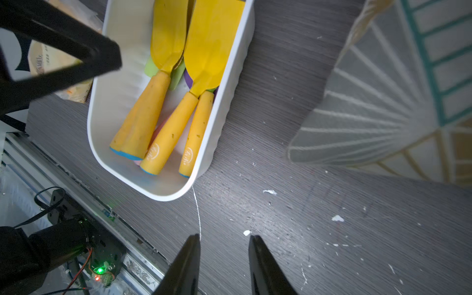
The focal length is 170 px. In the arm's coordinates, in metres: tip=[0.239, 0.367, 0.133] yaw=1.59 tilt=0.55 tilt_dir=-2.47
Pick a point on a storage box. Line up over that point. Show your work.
Storage box: pixel (118, 87)
Where the gripper would land: (262, 189)
Offset right in the image ~ -0.186 m
Offset up in the image ~ 0.122 m
Image right, in the arm's axes = (cos(yaw), sin(yaw)) = (cos(1.59), sin(1.59)) = (-0.019, 1.000)
Image up, in the arm's axes = (-sin(yaw), cos(yaw)) = (-1.000, -0.019)
Move = offset right * image right + offset up * image up = -0.186 * (-0.019, 1.000) + 0.122 * (-1.000, -0.019) = (-0.118, -0.188) m
New position = tip + move = (0.239, 0.367) + (-0.118, -0.188) = (0.121, 0.179) m
Length of the move = sqrt((-0.118)**2 + (-0.188)**2) = 0.222 m
Lined up before the move (within 0.02 m)? 0.222 >= 0.02, so no
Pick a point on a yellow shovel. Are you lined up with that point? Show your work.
Yellow shovel: pixel (217, 14)
Where the gripper would land: (262, 189)
Offset right in the image ~ -0.046 m
Offset up in the image ~ 0.182 m
Image right, in the arm's axes = (cos(yaw), sin(yaw)) = (cos(1.59), sin(1.59)) = (-0.019, 1.000)
Image up, in the arm's axes = (-sin(yaw), cos(yaw)) = (-1.000, -0.019)
Move = offset right * image right + offset up * image up = -0.046 * (-0.019, 1.000) + 0.182 * (-1.000, -0.019) = (-0.181, -0.049) m
New position = tip + move = (0.239, 0.367) + (-0.181, -0.049) = (0.058, 0.318) m
Length of the move = sqrt((-0.181)**2 + (-0.049)**2) = 0.188 m
Lined up (within 0.02 m)? 0.188 >= 0.02, so no
